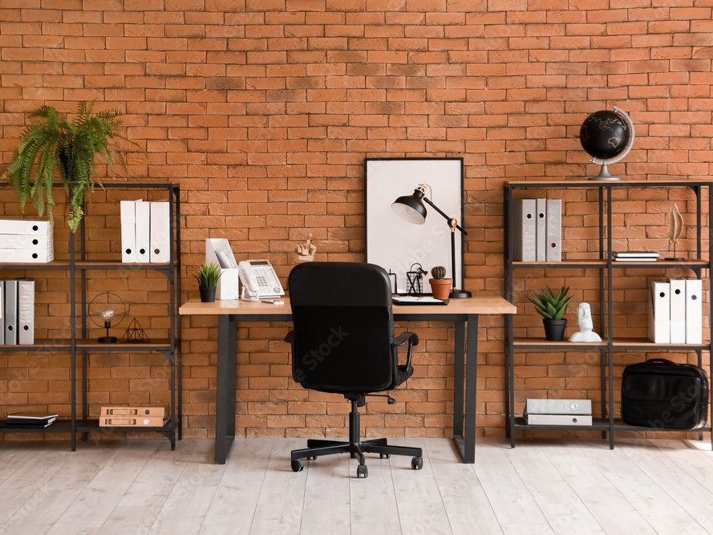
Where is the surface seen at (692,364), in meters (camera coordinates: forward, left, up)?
(4.23, -2.10, -0.61)

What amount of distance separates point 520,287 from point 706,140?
58.0 inches

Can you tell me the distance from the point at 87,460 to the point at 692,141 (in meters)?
4.15

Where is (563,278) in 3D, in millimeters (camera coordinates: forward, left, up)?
(4304, -1320, -72)

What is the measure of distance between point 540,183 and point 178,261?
228 cm

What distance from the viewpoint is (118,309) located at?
167 inches

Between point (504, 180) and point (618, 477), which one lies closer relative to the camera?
point (618, 477)

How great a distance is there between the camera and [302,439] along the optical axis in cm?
424

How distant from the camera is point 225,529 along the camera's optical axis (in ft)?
9.57

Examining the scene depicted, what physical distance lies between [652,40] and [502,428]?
262 centimetres

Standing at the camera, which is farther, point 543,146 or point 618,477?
point 543,146

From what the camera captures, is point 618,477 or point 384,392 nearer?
point 618,477

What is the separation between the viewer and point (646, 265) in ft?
13.0

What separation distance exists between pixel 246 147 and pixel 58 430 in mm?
2062

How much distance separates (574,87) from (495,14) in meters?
0.67

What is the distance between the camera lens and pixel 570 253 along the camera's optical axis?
429 centimetres

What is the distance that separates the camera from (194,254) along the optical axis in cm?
424

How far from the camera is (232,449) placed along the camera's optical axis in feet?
13.2

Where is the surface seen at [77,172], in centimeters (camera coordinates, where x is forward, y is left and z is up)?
(376, 159, 54)

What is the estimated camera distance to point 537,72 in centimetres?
423

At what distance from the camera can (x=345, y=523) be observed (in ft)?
9.82
